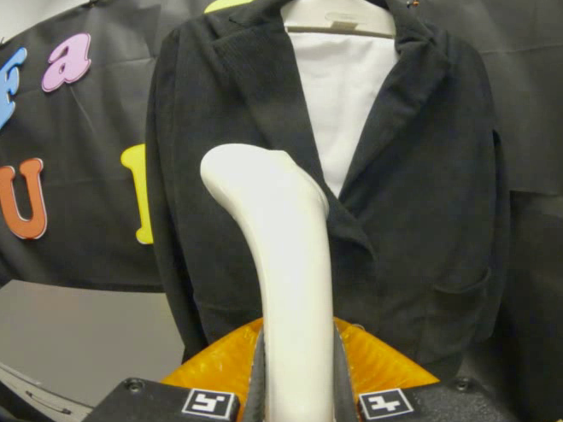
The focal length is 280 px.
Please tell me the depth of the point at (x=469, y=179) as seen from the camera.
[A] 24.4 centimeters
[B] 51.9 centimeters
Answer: A
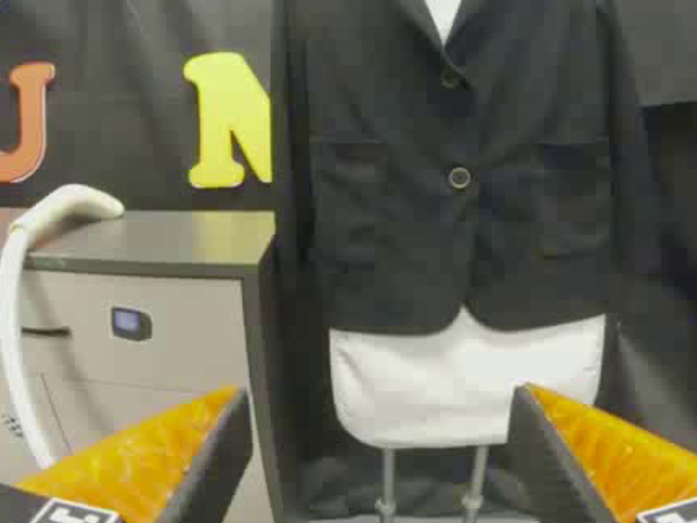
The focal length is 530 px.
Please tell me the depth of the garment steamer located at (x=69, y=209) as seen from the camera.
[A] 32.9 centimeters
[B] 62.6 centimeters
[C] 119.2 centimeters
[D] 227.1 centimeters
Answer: B
